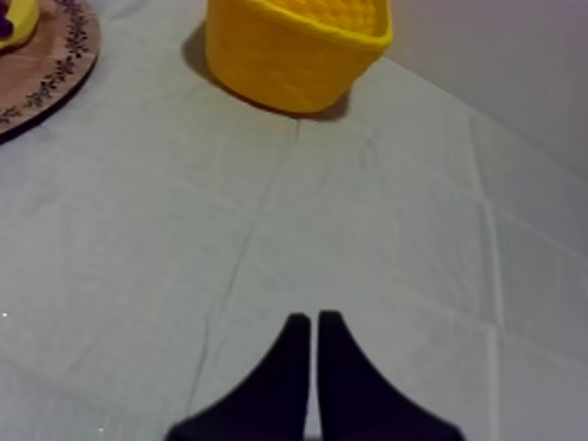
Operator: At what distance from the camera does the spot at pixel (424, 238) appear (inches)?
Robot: Looks like 16 inches.
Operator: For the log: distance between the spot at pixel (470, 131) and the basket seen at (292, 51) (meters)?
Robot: That's roughly 0.32 meters.
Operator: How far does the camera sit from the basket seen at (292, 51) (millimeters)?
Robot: 364 millimeters, roughly.
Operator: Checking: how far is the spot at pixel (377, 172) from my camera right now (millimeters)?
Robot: Maybe 432 millimeters.
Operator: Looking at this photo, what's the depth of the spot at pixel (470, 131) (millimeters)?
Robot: I'd say 573 millimeters.
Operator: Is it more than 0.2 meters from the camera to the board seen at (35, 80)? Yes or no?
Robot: Yes
